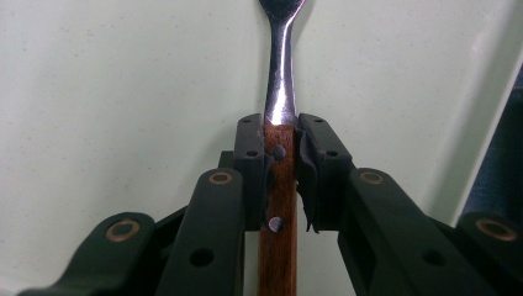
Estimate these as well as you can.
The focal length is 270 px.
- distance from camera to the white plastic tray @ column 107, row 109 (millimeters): 102
